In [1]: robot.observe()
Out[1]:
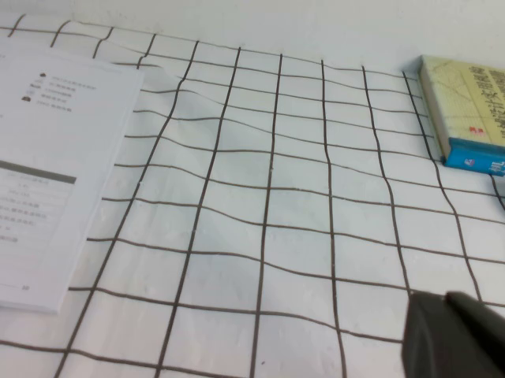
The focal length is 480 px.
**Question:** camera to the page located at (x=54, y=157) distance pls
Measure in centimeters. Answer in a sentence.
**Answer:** The camera depth at the page located at (x=54, y=157) is 34.8 cm.

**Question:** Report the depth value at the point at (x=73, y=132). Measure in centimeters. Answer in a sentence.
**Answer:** Seen from the camera, the point at (x=73, y=132) lies at a depth of 37.5 cm.

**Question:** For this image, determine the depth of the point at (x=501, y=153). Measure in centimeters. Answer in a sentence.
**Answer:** In camera coordinates, the point at (x=501, y=153) has a depth of 41.1 cm.

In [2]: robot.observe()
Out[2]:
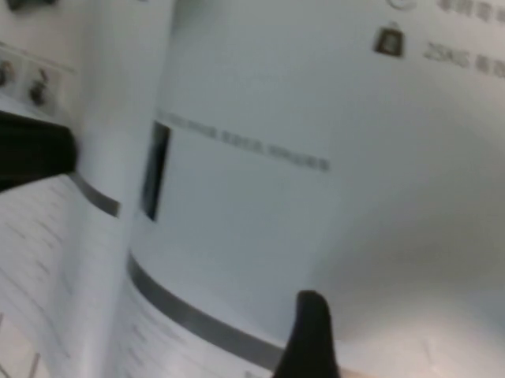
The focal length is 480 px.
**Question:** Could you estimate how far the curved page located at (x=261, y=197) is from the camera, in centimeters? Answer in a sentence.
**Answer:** Along the camera's viewing axis, the curved page located at (x=261, y=197) is 17.6 cm out.

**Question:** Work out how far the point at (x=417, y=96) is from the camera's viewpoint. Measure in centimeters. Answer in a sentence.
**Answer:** From the lens, the point at (x=417, y=96) is about 14.6 cm away.

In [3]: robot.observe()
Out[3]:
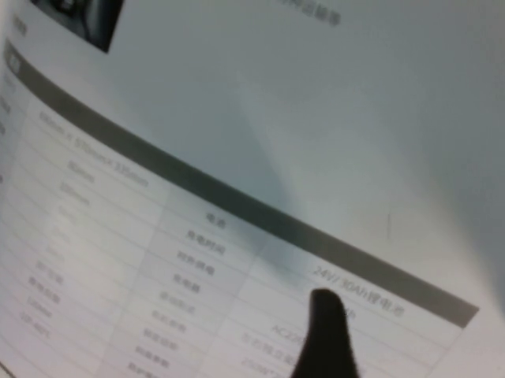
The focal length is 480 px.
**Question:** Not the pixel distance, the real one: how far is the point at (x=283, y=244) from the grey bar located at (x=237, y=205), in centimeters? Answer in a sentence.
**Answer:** The Euclidean distance from the point at (x=283, y=244) to the grey bar located at (x=237, y=205) measures 1.9 cm.

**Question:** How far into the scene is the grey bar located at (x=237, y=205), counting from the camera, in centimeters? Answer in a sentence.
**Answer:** The camera depth at the grey bar located at (x=237, y=205) is 14.7 cm.

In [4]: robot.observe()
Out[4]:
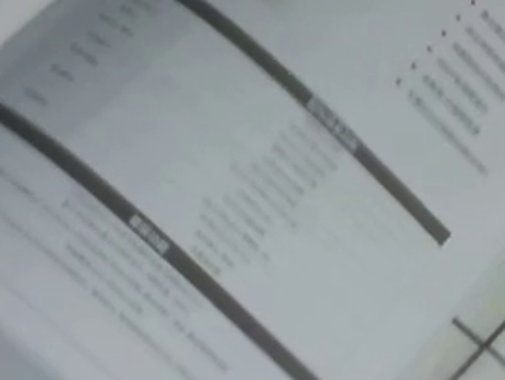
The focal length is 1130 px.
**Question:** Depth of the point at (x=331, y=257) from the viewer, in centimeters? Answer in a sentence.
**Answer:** From the viewpoint of this photo, the point at (x=331, y=257) is 45.0 cm away.

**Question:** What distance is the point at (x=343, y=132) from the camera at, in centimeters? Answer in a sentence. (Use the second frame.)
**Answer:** The point at (x=343, y=132) has a depth from the camera of 15.8 cm.

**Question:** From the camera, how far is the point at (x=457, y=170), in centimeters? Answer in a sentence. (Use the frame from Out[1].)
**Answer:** The photo places the point at (x=457, y=170) at a depth of 42.0 cm.

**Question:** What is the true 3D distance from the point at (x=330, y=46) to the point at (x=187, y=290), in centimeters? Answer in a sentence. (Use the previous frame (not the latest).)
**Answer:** The estimated distance from the point at (x=187, y=290) to the point at (x=330, y=46) is 8.9 cm.

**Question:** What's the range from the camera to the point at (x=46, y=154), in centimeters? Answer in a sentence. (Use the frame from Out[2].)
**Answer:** The camera sees the point at (x=46, y=154) at a depth of 24.1 cm.

